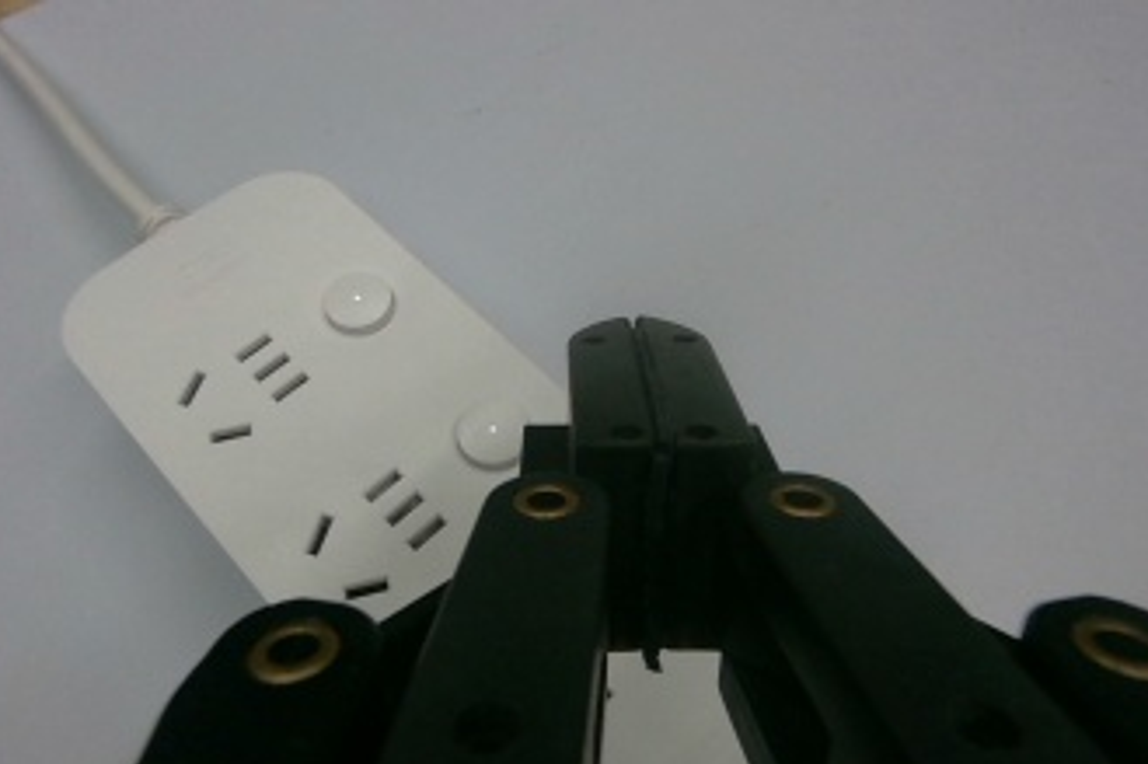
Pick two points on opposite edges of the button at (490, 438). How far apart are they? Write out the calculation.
Physical size ≈ 1.3 cm
Edges: (490, 406), (490, 469)
Apparent size = 469 - 406 = 63 px
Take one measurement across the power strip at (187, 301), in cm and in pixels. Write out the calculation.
Physical size ≈ 6.7 cm
Edges: (101, 398), (301, 175)
Apparent size = √((301 - 101)² + (398 - 175)²) = 300 px
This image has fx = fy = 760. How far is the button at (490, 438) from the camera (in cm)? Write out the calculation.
Depth = focal length · physical size / apparent size = 760 · 1.3 / 63 = 15.7 cm
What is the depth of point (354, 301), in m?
0.160
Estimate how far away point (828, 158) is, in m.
0.228
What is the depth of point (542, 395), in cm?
15.4
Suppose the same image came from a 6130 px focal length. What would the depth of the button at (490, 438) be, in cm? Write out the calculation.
Depth = focal length · physical size / apparent size = 6130 · 1.3 / 63 = 126.5 cm
